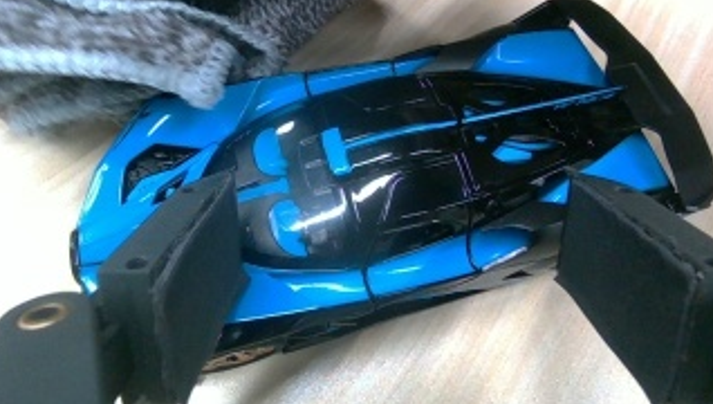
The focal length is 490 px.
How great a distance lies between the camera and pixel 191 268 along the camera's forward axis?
2.82 inches

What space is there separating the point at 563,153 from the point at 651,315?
0.177 feet

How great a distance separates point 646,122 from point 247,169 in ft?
0.32

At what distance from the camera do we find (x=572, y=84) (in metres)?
0.12

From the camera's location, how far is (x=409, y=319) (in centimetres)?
12.6

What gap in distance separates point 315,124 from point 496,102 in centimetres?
4.5

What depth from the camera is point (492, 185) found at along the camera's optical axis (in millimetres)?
112

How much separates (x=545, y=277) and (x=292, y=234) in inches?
2.83

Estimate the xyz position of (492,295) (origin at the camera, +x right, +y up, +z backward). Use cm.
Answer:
(3.6, -2.5, -13.0)

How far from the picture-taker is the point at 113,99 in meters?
0.12

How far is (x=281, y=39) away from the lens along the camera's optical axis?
13.3 cm

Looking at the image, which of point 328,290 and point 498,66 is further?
point 498,66

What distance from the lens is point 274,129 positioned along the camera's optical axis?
11.8 cm

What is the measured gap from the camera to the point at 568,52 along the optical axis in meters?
0.13

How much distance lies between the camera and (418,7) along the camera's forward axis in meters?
0.17

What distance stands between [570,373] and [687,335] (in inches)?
2.55

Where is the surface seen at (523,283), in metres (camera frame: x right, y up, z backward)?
(0.045, -0.022, -0.132)

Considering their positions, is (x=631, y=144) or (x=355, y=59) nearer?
(x=631, y=144)

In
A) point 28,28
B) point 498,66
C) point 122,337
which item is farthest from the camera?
point 498,66

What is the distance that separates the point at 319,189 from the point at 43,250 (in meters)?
0.08

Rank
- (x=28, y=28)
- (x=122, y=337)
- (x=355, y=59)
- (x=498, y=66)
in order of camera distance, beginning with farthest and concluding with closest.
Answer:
(x=355, y=59)
(x=498, y=66)
(x=28, y=28)
(x=122, y=337)

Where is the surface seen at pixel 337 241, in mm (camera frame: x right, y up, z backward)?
(-4, -8, -107)

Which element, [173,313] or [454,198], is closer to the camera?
[173,313]
